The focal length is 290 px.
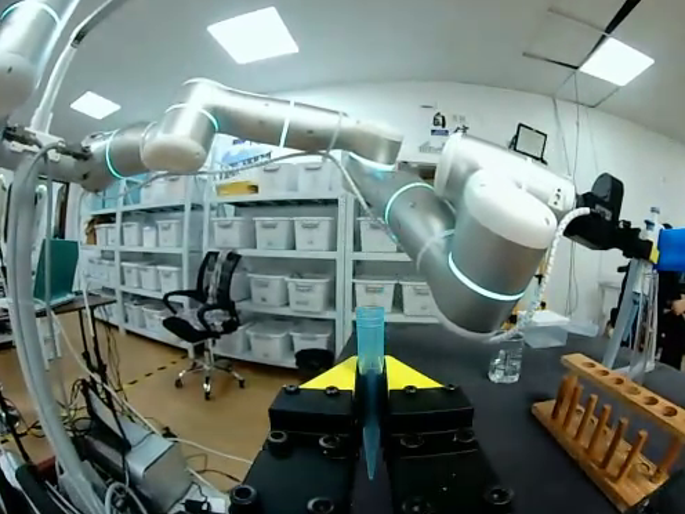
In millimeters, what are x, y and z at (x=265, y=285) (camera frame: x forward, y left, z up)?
(2096, 567, -207)

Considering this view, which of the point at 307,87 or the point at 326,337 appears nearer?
the point at 326,337

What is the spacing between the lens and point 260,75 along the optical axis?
2.387 meters

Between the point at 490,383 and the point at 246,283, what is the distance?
6.835ft

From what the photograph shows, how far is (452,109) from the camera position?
231.8cm

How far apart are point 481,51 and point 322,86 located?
1.554m

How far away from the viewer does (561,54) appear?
1.439 metres

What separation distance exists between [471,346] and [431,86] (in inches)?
101.86

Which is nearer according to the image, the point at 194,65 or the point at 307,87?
the point at 194,65

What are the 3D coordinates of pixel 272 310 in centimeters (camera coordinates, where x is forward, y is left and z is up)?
(208.1, 51.6, -38.7)

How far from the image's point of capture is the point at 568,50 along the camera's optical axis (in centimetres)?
135.4

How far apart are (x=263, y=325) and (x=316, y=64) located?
233.6 centimetres

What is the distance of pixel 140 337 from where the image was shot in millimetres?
2537

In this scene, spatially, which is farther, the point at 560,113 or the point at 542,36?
the point at 560,113

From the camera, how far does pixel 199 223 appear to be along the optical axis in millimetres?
2527

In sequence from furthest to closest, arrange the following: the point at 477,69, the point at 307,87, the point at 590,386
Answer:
the point at 307,87, the point at 477,69, the point at 590,386

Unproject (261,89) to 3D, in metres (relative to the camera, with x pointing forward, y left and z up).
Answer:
(2.636, 0.896, 1.753)

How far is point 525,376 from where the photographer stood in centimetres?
41.6

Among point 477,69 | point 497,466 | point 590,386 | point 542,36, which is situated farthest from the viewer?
point 477,69

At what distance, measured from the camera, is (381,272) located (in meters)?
2.295

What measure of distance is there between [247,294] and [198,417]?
110.1 centimetres

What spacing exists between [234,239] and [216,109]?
5.793 feet

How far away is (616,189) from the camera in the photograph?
0.262 metres
